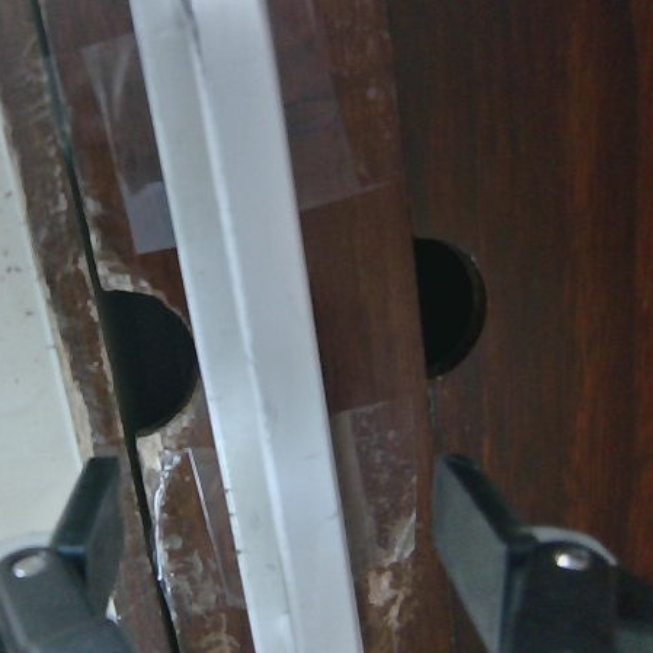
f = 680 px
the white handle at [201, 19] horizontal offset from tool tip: 16mm left
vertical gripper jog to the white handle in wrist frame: 95mm up
